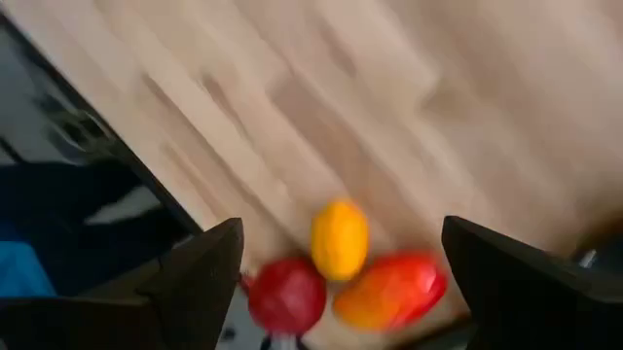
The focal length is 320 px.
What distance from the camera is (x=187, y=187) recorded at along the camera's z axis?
38.4 centimetres

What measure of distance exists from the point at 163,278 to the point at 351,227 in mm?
238

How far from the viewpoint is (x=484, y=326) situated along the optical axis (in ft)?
0.281

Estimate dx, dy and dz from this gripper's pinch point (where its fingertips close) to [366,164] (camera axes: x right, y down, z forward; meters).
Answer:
(0.036, -0.028, 0.196)

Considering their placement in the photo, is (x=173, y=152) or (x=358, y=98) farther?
(x=173, y=152)

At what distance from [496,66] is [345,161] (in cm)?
15.0

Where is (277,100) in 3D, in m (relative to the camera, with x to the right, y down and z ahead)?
(-0.040, -0.073, 0.312)

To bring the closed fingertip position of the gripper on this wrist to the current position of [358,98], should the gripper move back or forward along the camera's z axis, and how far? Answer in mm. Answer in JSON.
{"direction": "forward", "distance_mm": 178}

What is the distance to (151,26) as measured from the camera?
1.073 feet

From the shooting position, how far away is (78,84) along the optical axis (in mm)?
383

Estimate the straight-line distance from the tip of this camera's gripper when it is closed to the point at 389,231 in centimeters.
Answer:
22.5

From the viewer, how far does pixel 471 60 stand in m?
0.250

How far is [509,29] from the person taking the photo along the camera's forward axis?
23.6cm

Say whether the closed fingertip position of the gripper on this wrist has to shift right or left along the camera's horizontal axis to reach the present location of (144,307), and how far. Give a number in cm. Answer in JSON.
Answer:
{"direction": "left", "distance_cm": 4.1}

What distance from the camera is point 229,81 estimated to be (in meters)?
0.320

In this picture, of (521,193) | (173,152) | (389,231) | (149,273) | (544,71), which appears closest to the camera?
(149,273)

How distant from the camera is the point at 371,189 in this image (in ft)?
1.025

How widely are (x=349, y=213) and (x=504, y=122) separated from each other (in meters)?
0.154

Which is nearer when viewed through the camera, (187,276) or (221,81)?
(187,276)

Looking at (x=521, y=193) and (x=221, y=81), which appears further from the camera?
(x=221, y=81)

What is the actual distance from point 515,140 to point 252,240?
0.292 m

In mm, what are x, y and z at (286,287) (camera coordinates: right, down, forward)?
(-31, 113, 316)

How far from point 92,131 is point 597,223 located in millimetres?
521

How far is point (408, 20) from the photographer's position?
0.255 m

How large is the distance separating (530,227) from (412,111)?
14.8 cm

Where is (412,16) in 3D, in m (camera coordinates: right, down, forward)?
(0.076, -0.128, 0.253)

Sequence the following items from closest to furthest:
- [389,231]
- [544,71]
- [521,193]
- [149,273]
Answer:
[149,273] → [544,71] → [521,193] → [389,231]
